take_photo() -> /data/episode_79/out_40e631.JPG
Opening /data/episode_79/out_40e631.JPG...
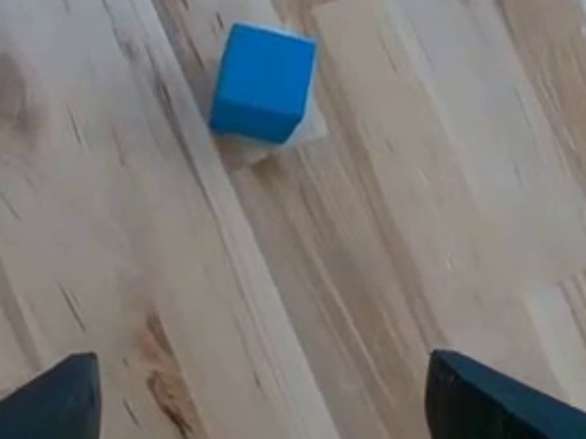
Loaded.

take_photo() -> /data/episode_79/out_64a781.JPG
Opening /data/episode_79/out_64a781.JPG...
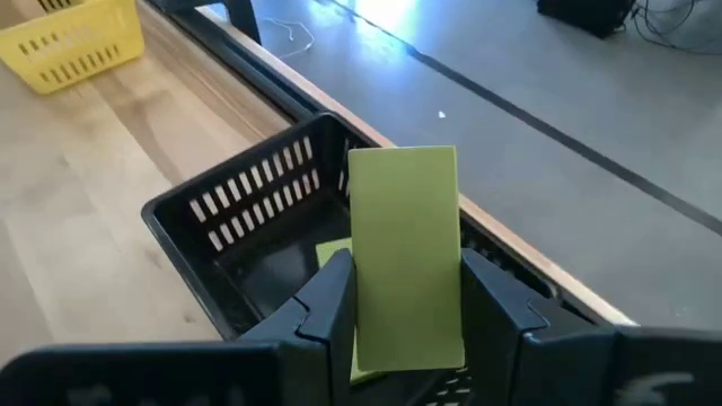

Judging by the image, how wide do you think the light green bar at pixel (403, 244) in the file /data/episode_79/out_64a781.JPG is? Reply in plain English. Looks like 29 mm.
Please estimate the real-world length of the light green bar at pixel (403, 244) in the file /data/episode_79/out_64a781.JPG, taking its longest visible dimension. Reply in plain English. Somewhere around 61 mm.
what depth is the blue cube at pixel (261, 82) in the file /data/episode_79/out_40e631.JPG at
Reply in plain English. Depth: 241 mm.
